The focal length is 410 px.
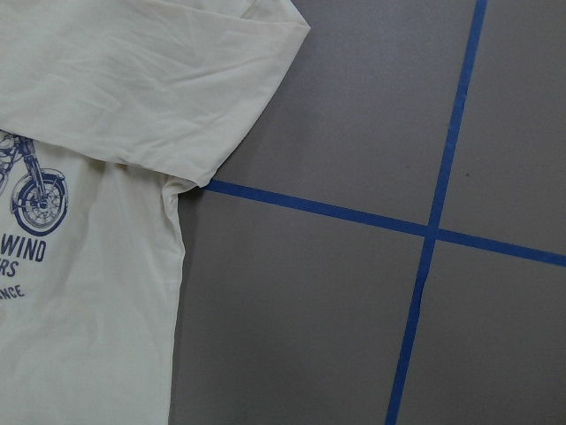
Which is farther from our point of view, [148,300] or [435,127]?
[435,127]

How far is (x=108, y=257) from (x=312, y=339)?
18.5 centimetres

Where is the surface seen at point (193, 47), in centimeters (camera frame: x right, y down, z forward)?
(-7.6, -13.7, 34.2)

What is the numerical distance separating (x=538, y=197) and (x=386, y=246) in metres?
0.146

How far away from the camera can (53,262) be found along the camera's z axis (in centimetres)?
32.9

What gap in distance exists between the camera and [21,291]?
32.6cm

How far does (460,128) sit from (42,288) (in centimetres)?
37.7

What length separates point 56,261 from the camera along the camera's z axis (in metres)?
0.330

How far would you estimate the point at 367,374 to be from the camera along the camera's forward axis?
35.7 centimetres

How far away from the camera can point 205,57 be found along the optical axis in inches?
13.48

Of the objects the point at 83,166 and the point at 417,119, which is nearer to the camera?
the point at 83,166

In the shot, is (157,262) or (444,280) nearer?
(157,262)

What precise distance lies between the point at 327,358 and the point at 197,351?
0.111 metres

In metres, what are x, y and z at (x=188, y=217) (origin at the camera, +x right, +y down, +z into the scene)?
(-0.081, 0.005, 0.346)

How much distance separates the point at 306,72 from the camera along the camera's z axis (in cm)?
35.4

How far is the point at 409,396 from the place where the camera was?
359 millimetres

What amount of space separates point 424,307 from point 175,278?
0.711ft

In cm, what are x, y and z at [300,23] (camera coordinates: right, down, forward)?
(1.4, -16.0, 34.8)

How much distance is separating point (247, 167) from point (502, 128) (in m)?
0.231

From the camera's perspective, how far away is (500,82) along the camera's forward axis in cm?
36.6

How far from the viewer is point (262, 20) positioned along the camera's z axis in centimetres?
34.6
